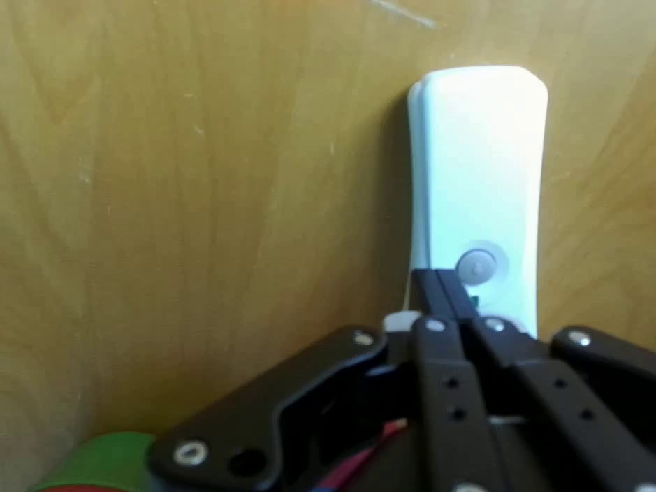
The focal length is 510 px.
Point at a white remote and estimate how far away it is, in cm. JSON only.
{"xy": [476, 103], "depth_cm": 17.4}
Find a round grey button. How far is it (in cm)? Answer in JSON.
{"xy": [476, 266], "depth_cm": 18.9}
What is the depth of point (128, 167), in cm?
22.2
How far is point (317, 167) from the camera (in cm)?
21.5
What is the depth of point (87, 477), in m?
0.25
